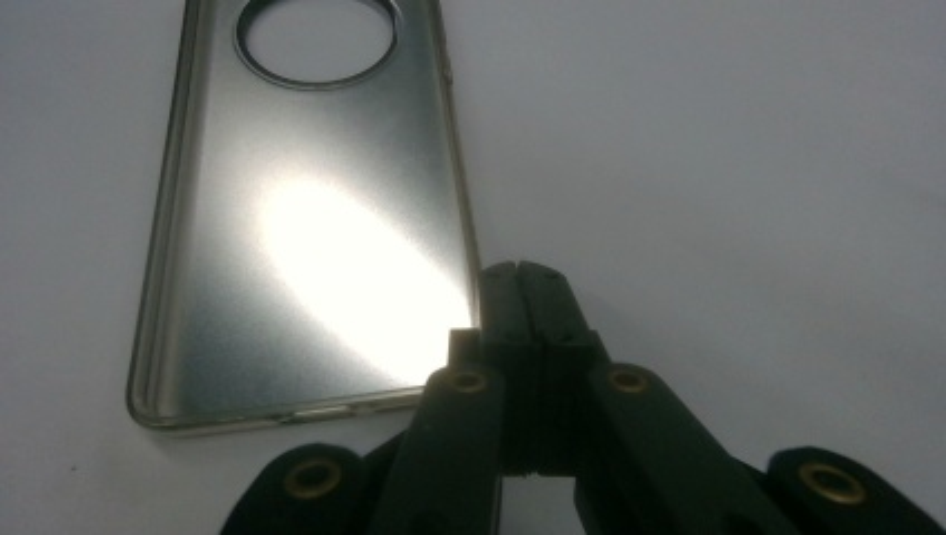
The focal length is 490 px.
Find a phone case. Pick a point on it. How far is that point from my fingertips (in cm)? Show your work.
Where the fingertips would meet: at (511, 296), depth ~ 11.2 cm
Phone case: at (306, 295), depth ~ 12.2 cm
Forward = object depth - fingertip depth = 12.2 - 11.2 = 1.0 cm
Right of the fingertips ~ -5.0 cm
Down from the fingertips ~ 0.0 cm
Distance = sqrt(forward**2 + right**2 + down**2) = sqrt(1.0**2 + (-5.0)**2 + 0.0**2) = 5.1 cm
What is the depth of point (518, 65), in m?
0.167
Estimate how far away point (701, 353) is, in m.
0.123
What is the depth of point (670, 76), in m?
0.170
